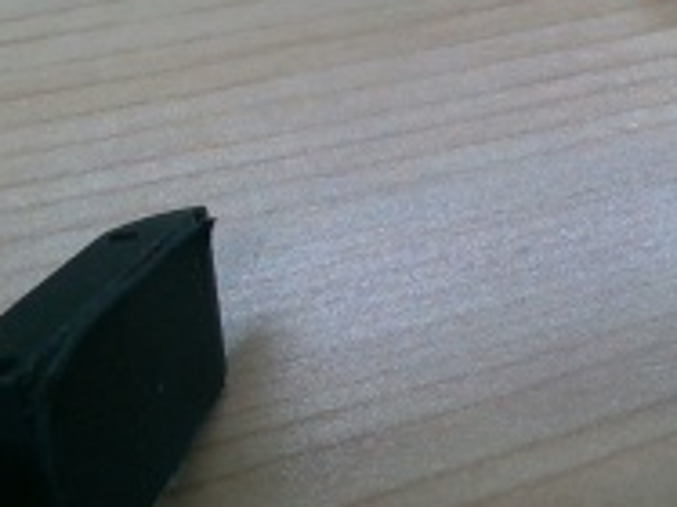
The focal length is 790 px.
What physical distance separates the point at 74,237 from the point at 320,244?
1.35 inches

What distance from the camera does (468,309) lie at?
104 mm

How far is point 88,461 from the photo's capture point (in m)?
0.07

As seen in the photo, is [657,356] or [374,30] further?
[374,30]

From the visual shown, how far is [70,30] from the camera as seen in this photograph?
132 mm

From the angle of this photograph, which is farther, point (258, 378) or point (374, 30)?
point (374, 30)

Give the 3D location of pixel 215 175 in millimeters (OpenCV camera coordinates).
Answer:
(-17, -11, 117)

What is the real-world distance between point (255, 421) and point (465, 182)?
4.3 cm

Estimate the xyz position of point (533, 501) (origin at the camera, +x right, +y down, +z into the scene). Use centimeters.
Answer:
(2.4, 3.0, 9.3)

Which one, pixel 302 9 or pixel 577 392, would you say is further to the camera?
pixel 302 9

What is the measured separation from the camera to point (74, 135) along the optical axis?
0.12 m

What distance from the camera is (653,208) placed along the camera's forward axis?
4.19 inches

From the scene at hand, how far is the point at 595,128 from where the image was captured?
113 millimetres

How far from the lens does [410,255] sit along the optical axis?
108 mm

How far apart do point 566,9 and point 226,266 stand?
0.221 ft

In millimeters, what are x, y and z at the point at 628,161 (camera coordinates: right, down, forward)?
(43, -13, 110)

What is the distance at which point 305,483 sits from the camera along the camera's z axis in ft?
0.32

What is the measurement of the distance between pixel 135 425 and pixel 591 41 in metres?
0.09

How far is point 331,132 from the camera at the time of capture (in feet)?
0.39
